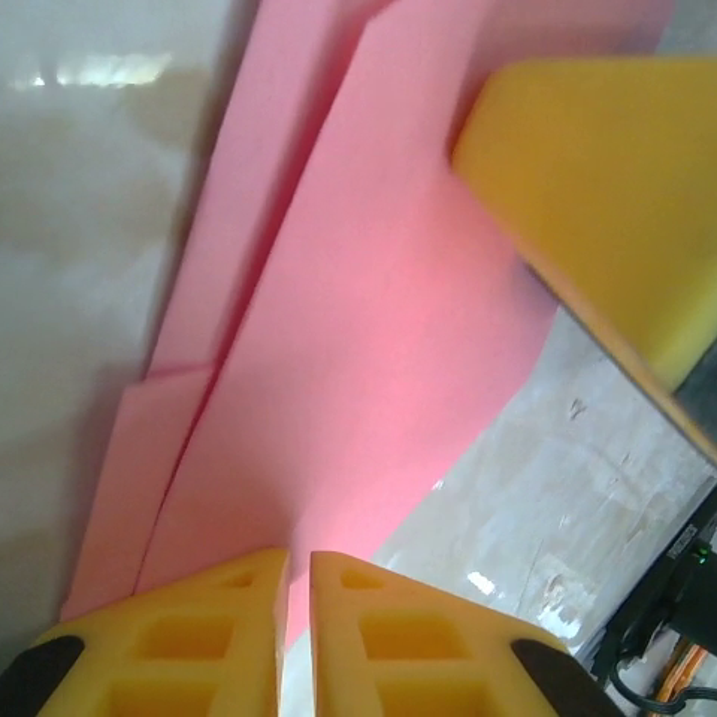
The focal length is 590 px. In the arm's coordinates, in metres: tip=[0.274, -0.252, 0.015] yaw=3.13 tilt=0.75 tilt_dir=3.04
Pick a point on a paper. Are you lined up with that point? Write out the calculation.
Paper: pixel (377, 344)
Where the gripper would land if lowered straight down: (287, 569)
Offset right in the picture ≈ 0.017 m
Offset up in the picture ≈ 0.035 m
Picture right, in the arm's axes = (cos(yaw), sin(yaw)) = (cos(3.13), sin(3.13)) = (-1.000, 0.012)
Picture up, in the arm's axes = (-sin(yaw), cos(yaw)) = (-0.012, -1.000)
Move = offset right * picture right + offset up * picture up = 0.017 * (-1.000, 0.012) + 0.035 * (-0.012, -1.000) = (-0.017, -0.035) m
Target = tip + move = (0.274, -0.252) + (-0.017, -0.035) = (0.257, -0.287) m
Distance to move = sqrt((-0.017)^2 + (-0.035)^2) = 0.039 m
Lined up (within 0.02 m)? 0.039 >= 0.02, so no
